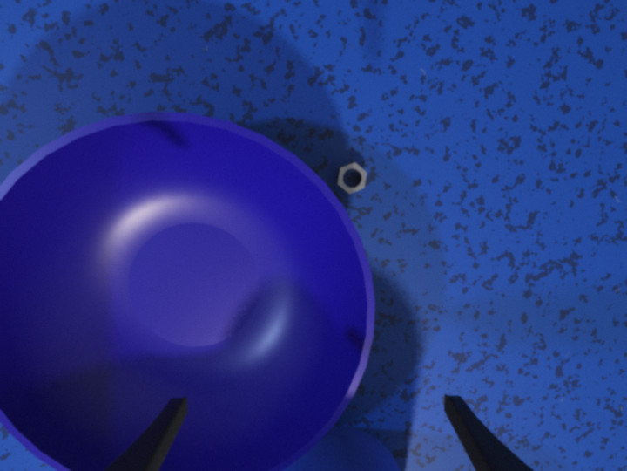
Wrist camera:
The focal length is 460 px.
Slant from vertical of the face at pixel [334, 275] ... 35°
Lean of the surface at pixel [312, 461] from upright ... 3°
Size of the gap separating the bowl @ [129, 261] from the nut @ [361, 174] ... 2.5 cm
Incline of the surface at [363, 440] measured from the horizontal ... 87°
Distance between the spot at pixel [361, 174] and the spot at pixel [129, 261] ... 11.5 cm
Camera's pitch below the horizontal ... 78°
